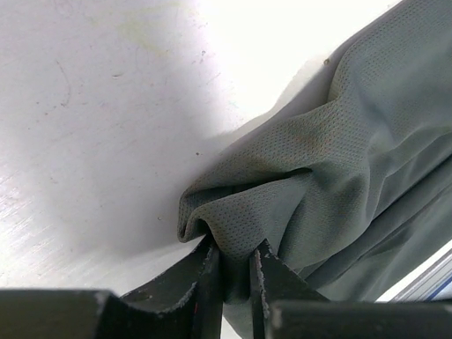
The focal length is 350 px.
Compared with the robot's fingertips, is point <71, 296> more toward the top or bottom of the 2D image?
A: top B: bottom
B
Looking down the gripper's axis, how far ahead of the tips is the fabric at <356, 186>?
2.1 cm
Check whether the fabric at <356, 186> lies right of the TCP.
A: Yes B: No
A
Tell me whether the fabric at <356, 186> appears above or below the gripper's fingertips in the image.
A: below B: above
B
